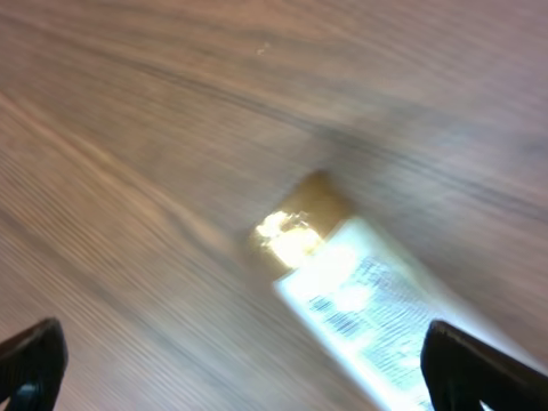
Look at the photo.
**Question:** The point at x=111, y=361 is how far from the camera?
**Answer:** 227 mm.

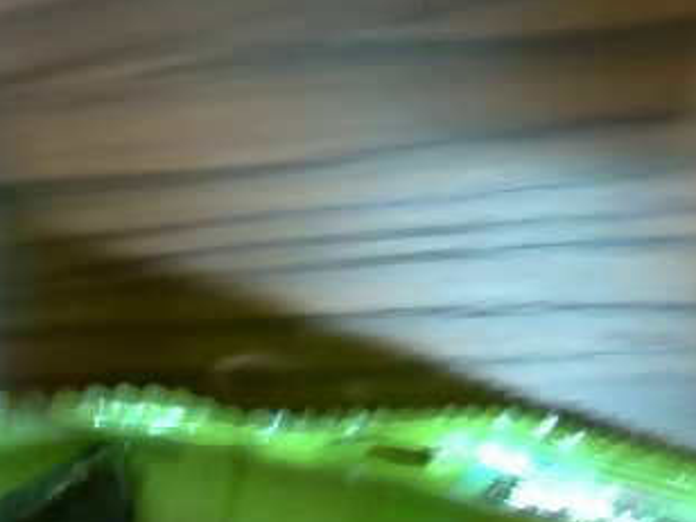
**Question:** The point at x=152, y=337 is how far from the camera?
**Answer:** 100 mm.

